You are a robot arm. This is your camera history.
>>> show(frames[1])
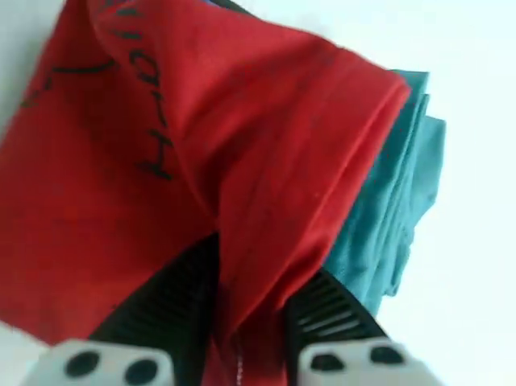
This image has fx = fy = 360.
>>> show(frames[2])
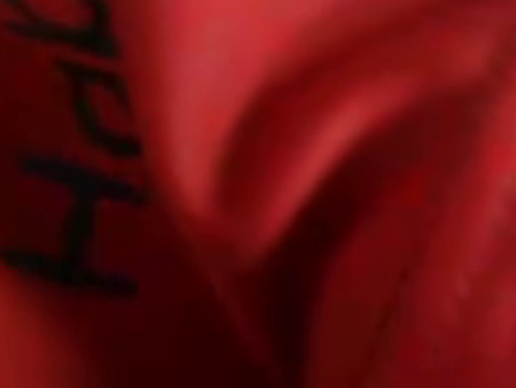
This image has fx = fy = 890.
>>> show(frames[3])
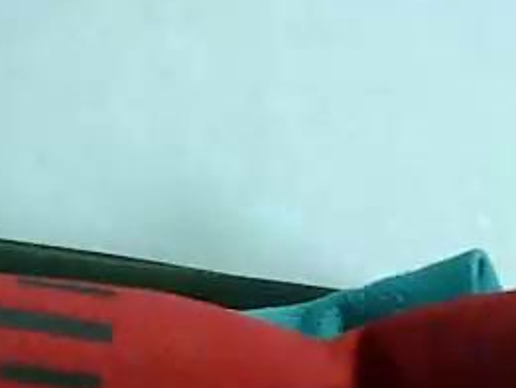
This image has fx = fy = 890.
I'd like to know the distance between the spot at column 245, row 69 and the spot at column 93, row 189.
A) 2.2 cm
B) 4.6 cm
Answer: B)
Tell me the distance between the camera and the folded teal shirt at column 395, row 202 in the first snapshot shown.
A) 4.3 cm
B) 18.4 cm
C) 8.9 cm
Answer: B)
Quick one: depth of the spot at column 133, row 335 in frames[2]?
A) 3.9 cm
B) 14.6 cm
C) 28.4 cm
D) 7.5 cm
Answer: B)
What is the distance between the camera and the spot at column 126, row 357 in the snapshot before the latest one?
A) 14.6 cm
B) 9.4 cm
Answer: A)
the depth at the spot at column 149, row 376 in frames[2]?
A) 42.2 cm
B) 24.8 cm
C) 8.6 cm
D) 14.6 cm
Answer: D)
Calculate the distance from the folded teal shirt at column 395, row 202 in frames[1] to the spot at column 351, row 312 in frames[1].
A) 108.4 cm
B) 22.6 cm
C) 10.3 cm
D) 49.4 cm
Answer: C)
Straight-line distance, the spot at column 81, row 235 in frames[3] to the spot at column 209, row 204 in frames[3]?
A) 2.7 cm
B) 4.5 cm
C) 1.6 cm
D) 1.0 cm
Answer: A)
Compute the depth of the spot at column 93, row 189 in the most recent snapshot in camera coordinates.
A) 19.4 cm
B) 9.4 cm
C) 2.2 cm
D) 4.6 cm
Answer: A)
